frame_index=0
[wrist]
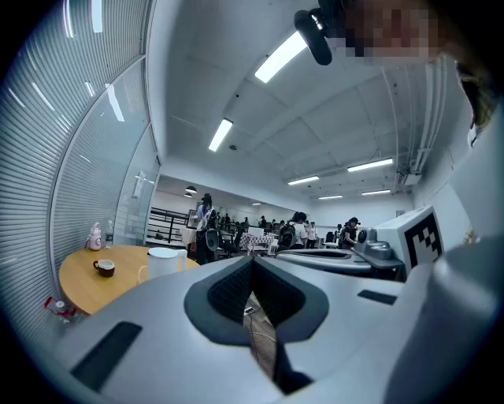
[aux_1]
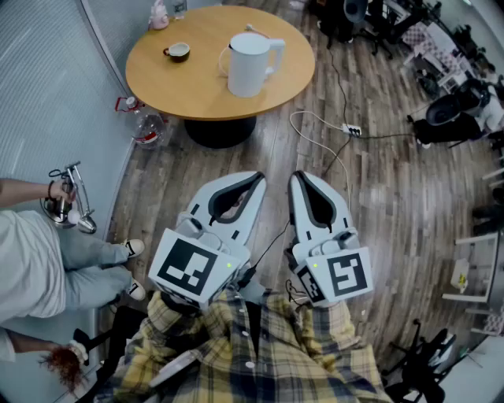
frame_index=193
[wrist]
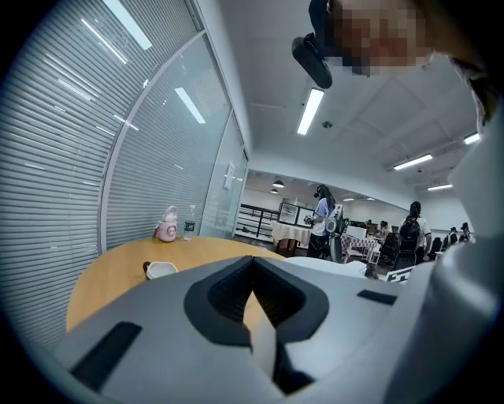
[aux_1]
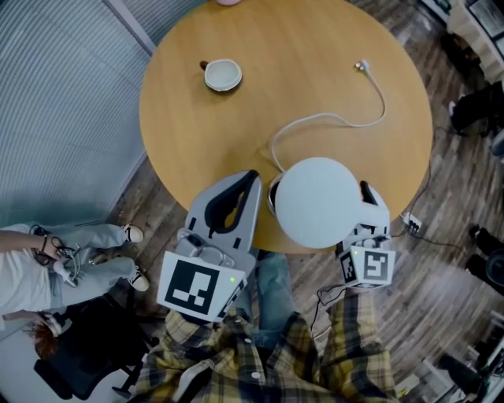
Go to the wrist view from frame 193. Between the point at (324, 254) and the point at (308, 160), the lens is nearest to the point at (324, 254).
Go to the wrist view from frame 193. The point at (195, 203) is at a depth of 122 centimeters.
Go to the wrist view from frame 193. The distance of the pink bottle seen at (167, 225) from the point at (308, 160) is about 396 centimeters.
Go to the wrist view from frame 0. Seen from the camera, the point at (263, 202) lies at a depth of 519 centimeters.
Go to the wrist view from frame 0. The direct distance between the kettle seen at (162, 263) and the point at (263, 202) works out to 487 centimeters.
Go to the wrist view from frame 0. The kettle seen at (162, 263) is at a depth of 42 centimeters.
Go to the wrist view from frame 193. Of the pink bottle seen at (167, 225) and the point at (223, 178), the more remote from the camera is the point at (223, 178).
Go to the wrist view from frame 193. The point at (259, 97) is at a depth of 232 centimeters.
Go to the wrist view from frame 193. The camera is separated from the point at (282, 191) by 514 centimeters.
